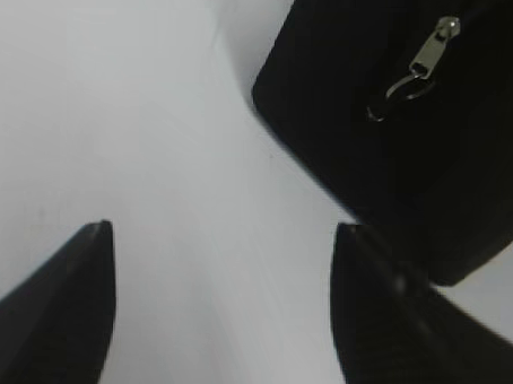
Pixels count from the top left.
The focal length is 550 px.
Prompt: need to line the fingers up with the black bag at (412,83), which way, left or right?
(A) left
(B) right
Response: B

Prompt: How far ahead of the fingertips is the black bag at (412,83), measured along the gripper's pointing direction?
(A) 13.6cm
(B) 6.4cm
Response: A

